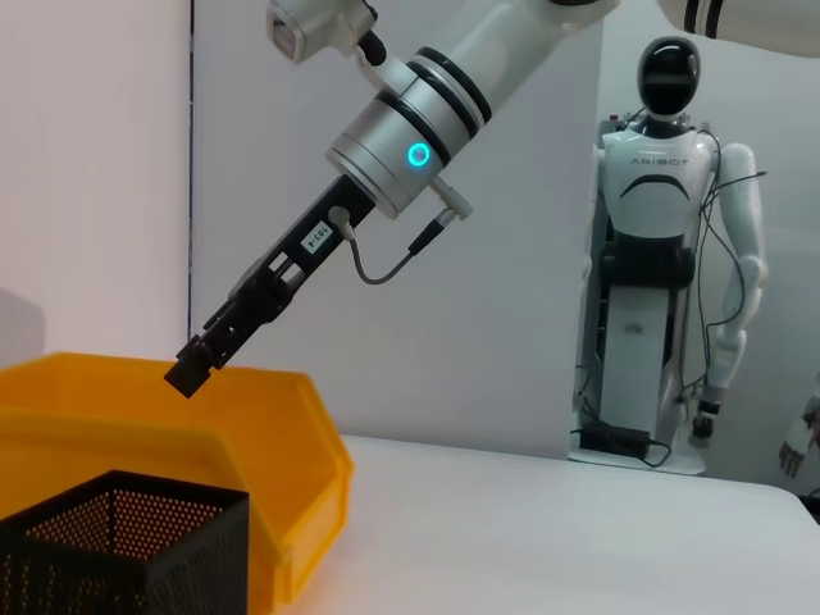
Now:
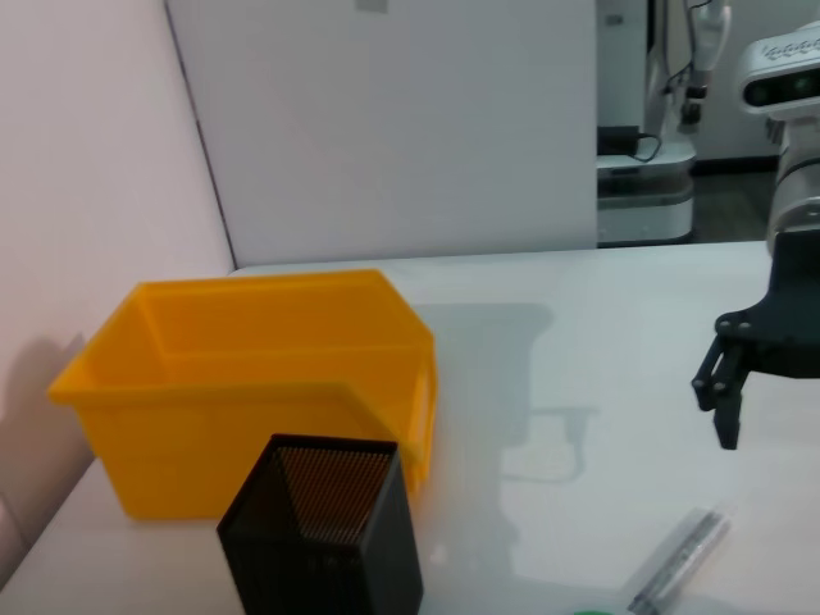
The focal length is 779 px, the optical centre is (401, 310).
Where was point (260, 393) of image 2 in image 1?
[122, 438]
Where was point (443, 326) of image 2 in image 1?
[381, 493]
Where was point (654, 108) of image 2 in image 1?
[666, 417]
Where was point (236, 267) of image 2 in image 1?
hidden
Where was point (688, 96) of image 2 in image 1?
[701, 410]
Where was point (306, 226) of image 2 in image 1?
hidden
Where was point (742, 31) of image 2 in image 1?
[759, 366]
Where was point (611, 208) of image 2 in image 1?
hidden
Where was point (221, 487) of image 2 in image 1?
hidden
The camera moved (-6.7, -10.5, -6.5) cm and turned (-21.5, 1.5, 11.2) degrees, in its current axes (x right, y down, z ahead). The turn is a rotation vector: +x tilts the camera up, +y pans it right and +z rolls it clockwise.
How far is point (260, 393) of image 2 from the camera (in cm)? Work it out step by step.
Same point in image 1: (122, 438)
Lens distortion: small
With the camera's turn undone = (122, 438) rotated by (21.5, -1.5, -11.2) degrees = (101, 199)
Shift in y = 199 − 393 = -194 px
Pixels from centre = 199 − 310 = -111 px
Depth = (focal length × move down − pixels from centre × move ahead) / shift = (779 × (-10.5) − (-111) × (-6.5)) / (-194) = (-8179.5 − 721.5) / (-194) = -8901 / (-194) = 45.9 cm
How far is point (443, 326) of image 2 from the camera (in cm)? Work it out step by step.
Same point in image 1: (381, 493)
Lens distortion: small
With the camera's turn undone = (381, 493) rotated by (21.5, -1.5, -11.2) degrees = (368, 201)
Shift in y = 201 − 326 = -125 px
Pixels from centre = 201 − 310 = -109 px
Depth = (focal length × move down − pixels from centre × move ahead) / shift = (779 × (-10.5) − (-109) × (-6.5)) / (-125) = (-8179.5 − 708.5) / (-125) = -8888 / (-125) = 71.1 cm
